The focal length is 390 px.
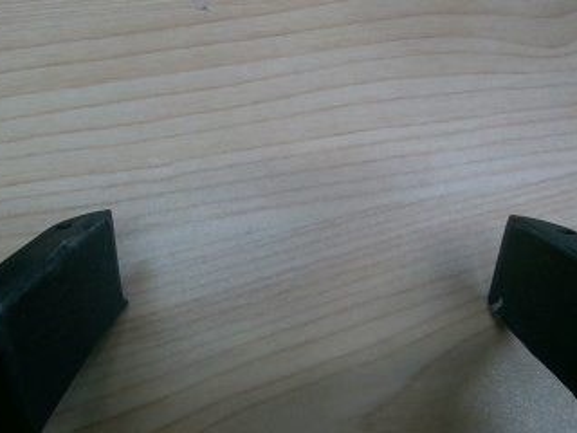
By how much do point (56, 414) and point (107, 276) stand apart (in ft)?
0.122

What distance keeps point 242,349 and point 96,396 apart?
0.115 ft

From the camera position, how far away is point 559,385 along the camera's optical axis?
95mm

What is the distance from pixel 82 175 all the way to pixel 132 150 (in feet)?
0.053

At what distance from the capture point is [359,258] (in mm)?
106

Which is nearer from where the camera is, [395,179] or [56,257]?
[56,257]

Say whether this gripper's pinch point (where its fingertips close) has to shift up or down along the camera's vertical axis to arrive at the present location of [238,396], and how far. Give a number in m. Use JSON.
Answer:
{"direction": "down", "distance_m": 0.034}

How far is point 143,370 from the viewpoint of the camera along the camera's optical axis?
3.57 inches

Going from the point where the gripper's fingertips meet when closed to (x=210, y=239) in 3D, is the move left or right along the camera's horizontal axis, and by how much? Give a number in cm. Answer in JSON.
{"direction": "left", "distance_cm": 2.5}

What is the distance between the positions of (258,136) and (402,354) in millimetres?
73

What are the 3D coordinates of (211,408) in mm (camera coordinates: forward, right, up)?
(88, -18, -44)

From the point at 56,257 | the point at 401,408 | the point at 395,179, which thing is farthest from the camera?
the point at 395,179

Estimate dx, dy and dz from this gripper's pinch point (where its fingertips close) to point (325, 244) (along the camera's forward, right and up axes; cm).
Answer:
(-0.7, 0.6, 0.0)

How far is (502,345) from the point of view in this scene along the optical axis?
0.322 ft

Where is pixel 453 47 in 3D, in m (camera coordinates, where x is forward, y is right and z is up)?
(0.140, 0.058, 0.060)

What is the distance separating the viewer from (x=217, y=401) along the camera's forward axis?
3.50 inches

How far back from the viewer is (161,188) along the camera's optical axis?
0.111 metres

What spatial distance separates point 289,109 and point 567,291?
87 mm

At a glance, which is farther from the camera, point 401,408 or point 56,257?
point 401,408

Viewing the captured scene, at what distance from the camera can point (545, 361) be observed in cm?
7.7

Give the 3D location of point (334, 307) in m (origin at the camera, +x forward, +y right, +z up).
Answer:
(0.100, 0.011, -0.023)

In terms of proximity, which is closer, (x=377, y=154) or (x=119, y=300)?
(x=119, y=300)

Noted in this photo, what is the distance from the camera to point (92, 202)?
107 millimetres

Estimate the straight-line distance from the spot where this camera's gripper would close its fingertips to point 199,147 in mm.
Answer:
42

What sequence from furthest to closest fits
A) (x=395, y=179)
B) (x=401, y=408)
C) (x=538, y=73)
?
(x=538, y=73)
(x=395, y=179)
(x=401, y=408)

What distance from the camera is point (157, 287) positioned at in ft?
0.325

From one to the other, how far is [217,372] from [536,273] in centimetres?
7.1
